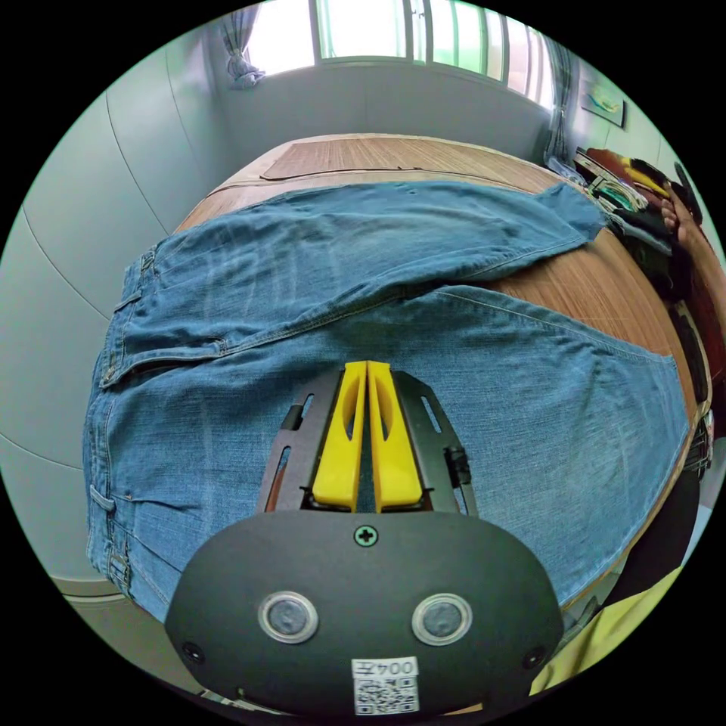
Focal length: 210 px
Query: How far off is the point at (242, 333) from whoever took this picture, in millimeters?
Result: The point at (242, 333) sits about 172 millimeters away.
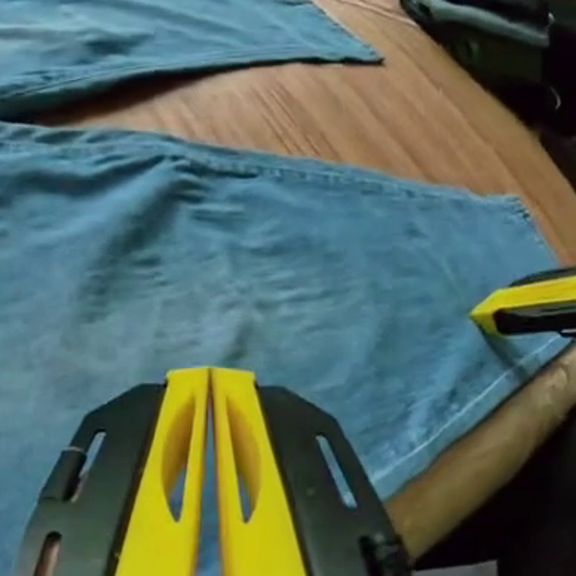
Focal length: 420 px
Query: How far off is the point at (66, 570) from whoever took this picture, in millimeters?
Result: The point at (66, 570) sits about 53 millimeters away.
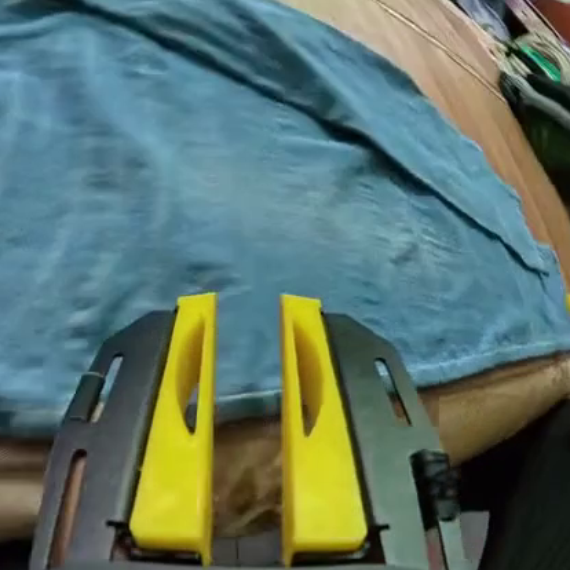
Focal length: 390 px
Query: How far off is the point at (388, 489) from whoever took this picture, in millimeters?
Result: The point at (388, 489) sits about 68 millimeters away.
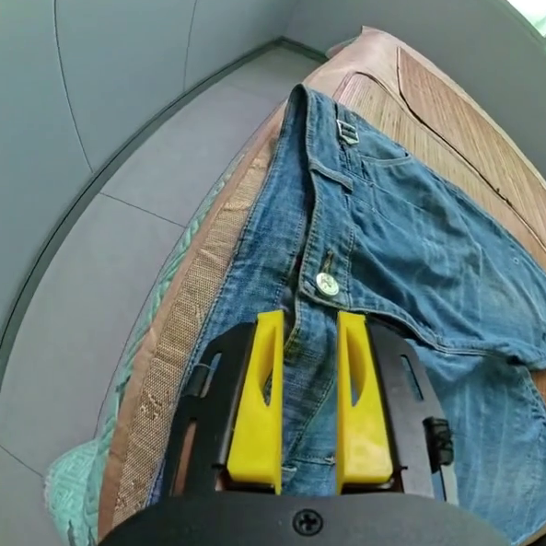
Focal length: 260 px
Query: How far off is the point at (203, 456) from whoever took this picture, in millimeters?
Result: The point at (203, 456) sits about 58 millimeters away.
